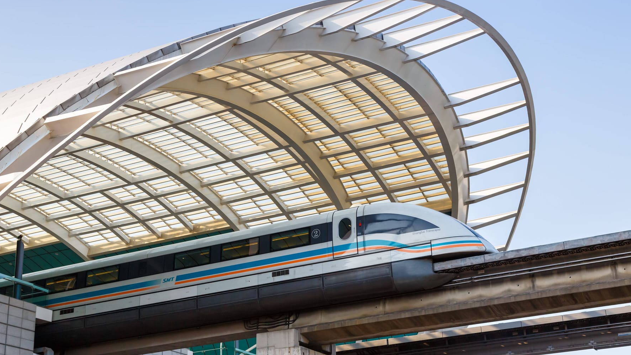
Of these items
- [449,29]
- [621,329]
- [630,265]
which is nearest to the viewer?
[630,265]

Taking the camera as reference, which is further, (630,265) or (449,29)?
(449,29)

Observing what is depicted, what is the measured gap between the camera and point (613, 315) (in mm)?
25345

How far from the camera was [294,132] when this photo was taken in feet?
126

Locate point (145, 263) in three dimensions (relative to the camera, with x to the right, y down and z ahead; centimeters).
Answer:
(-549, 278, 2408)

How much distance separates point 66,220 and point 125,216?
3.49 meters

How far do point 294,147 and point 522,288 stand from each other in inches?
823

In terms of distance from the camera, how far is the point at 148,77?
927 inches

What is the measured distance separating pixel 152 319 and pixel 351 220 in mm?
7143

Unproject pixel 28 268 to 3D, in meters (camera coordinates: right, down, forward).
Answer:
(-18.58, 5.91, 48.27)

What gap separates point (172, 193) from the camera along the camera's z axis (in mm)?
42538

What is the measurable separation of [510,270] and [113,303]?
40.9ft

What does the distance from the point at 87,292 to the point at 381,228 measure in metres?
10.4

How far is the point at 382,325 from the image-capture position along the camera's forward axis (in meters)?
21.9

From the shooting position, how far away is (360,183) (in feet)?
141

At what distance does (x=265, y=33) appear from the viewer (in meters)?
27.0

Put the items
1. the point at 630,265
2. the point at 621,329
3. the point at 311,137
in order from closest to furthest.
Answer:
the point at 630,265 → the point at 621,329 → the point at 311,137

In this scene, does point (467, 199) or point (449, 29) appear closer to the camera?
point (449, 29)

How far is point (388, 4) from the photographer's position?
27955 mm

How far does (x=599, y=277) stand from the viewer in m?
18.8

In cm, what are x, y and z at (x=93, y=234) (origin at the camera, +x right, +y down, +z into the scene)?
(-1387, 356, 4648)

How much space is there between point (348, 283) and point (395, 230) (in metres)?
1.93

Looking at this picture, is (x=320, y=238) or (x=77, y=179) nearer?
(x=320, y=238)
